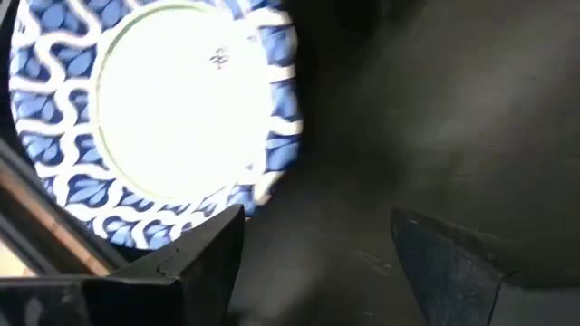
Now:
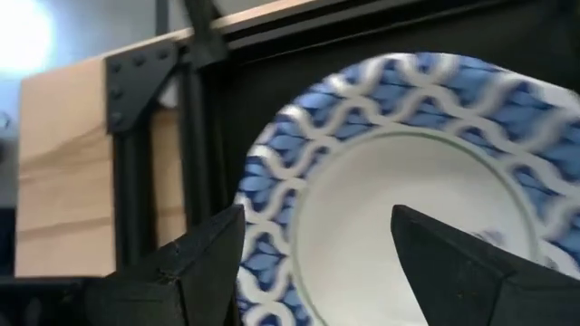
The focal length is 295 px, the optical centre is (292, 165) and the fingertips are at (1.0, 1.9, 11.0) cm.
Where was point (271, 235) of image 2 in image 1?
[86, 174]
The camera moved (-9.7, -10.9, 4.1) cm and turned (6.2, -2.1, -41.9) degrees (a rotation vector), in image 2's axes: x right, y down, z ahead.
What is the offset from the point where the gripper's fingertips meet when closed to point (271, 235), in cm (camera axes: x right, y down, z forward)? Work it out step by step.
In image 1: (86, 174)
Lens distortion: small
Without the rotation = (86, 174) rotated by (-6.2, 2.1, 41.9) degrees = (138, 71)
Disparity in y = 71 − 235 = -164 px
Pixels from centre = 71 − 165 = -94 px
Depth = (focal length × move down − pixels from centre × move ahead) ÷ disparity = (295 × (-10.9) − (-94) × 4.1) ÷ (-164) = (-3215.5 − (-385.4)) ÷ (-164) = -2830.1 ÷ (-164) = 17.3 cm
Right of the camera = (x − centre x) × depth ÷ focal length = (271 − 292) × 17.3 ÷ 295 = -1.2 cm
Down from the camera = (y − centre y) × depth ÷ focal length = (235 − 165) × 17.3 ÷ 295 = 4.1 cm
From the fingertips = (right, down, depth) − fingertips = (-1.2, 4.1, 17.3) − (1.0, 1.9, 11.0) = (-2.2, 2.2, 6.3) cm
Between the fingers? no
